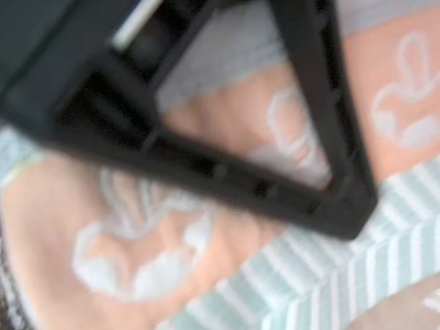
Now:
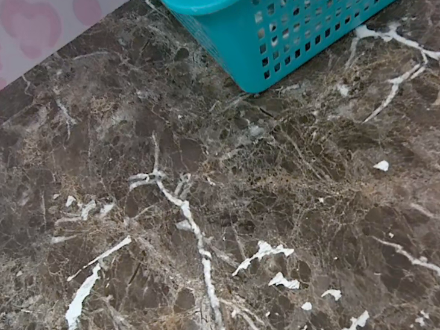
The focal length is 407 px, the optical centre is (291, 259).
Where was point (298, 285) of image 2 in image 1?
out of view
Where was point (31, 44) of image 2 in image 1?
out of view
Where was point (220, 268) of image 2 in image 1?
hidden
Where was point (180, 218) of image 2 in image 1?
hidden
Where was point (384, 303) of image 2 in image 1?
out of view
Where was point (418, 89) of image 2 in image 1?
out of view
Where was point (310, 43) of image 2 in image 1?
out of view
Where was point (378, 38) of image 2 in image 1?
out of view
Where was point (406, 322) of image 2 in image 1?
out of view
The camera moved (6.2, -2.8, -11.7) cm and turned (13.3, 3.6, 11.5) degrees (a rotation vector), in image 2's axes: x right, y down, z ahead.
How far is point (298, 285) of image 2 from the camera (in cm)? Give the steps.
Match in image 1: out of view, so can't triangulate
Estimated depth ≈ 27.3 cm
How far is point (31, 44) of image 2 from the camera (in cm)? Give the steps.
Match in image 1: out of view, so can't triangulate
Estimated depth ≈ 49.0 cm
